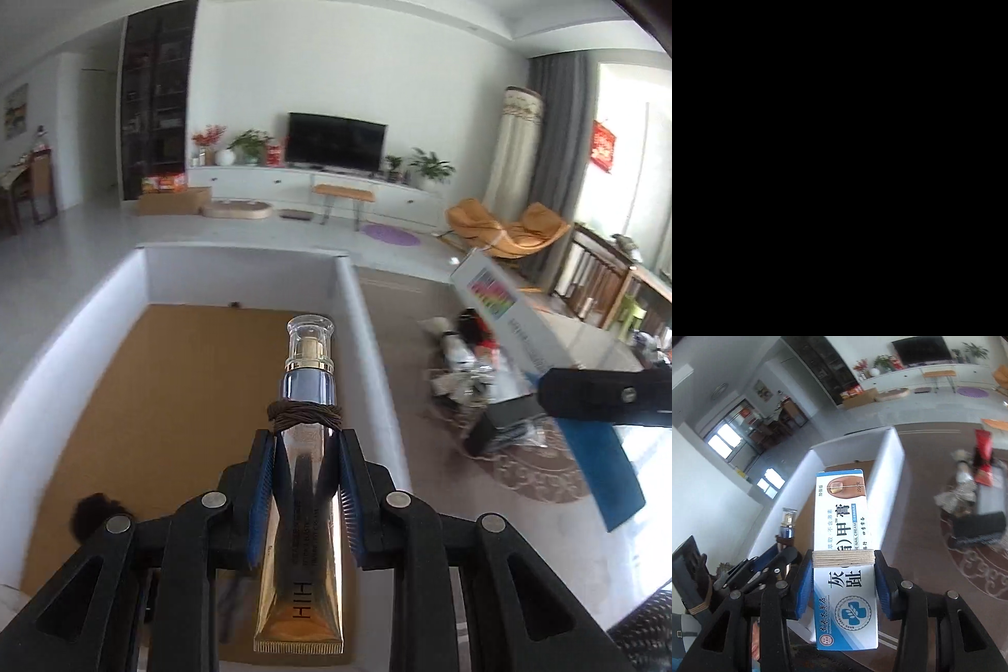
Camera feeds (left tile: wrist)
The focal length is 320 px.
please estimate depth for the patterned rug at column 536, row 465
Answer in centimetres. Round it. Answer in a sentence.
In camera coordinates, the patterned rug at column 536, row 465 has a depth of 32 cm.

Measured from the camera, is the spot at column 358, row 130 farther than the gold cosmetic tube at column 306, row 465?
Yes.

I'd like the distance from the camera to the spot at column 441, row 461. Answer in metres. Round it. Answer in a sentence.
In camera coordinates, the spot at column 441, row 461 has a depth of 0.31 m.

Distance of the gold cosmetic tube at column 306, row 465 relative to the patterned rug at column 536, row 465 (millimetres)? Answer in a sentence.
The real-world distance between the patterned rug at column 536, row 465 and the gold cosmetic tube at column 306, row 465 is approximately 364 mm.

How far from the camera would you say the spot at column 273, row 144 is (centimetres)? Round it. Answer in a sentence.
From where the picture was taken, the spot at column 273, row 144 is about 252 cm away.

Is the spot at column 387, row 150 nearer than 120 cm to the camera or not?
No.

